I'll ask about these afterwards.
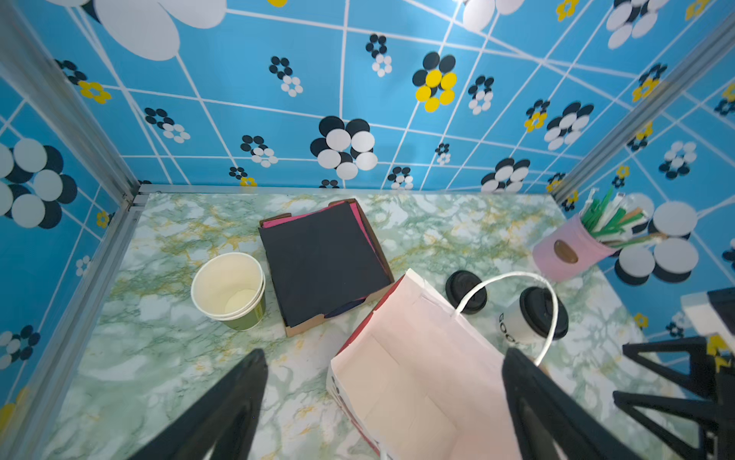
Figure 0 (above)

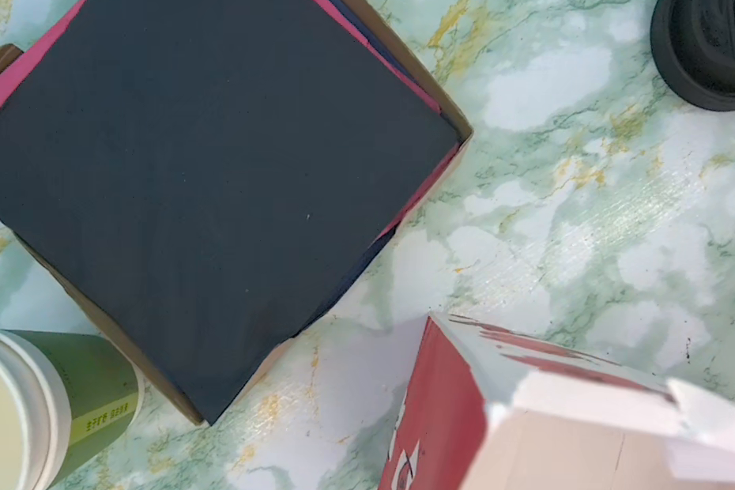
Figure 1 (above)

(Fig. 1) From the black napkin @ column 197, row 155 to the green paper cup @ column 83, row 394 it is 12.9 centimeters.
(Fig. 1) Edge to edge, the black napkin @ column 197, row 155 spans 19.7 centimeters.
